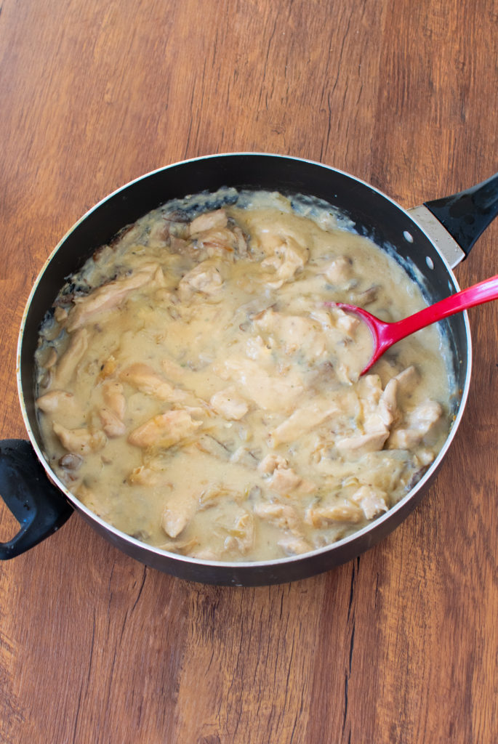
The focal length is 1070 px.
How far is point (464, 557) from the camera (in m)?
0.651
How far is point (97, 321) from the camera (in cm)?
69.1
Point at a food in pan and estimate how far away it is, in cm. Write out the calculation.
Pixel: (238, 379)
Edges: (35, 362), (449, 397)
Size in pixels = √((449 − 35)² + (397 − 362)²) = 415 px
Actual size ≈ 25.9 cm
Distance from the camera = focal length × actual size ÷ size in pixels = 1070 × 25.9 ÷ 415 = 66.8 cm
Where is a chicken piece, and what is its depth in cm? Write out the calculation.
Pixel: (112, 296)
Edges: (67, 320), (160, 267)
Size in pixels = √((160 − 67)² + (320 − 267)²) = 107 px
Actual size ≈ 6.9 cm
Distance from the camera = focal length × actual size ÷ size in pixels = 1070 × 6.9 ÷ 107 = 69.0 cm
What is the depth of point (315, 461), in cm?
64.5
